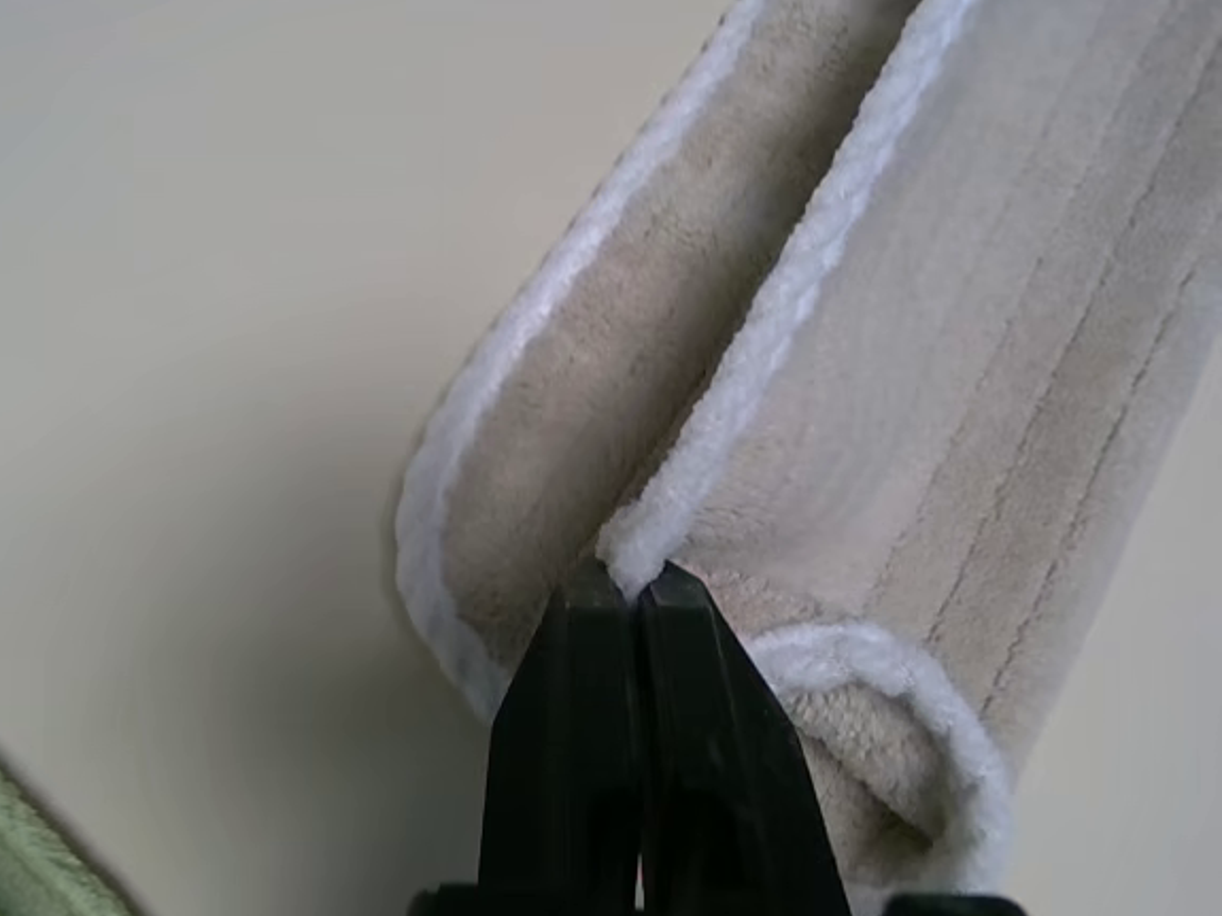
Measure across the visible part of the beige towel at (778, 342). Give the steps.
Real size ~ 14.4 cm
Edges: (553, 252), (1145, 489)
Size in the image = sqrt((1145 - 553)**2 + (489 - 252)**2) = 638 px
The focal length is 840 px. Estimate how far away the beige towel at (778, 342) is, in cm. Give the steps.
Distance from the camera = focal length * real size / size in the image = 840 * 14.4 / 638 = 19.0 cm
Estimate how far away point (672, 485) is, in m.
0.12
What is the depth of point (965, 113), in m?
0.20
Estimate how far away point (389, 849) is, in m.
0.17
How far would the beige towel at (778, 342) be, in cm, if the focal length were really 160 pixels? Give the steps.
Distance from the camera = focal length * real size / size in the image = 160 * 14.4 / 638 = 3.6 cm
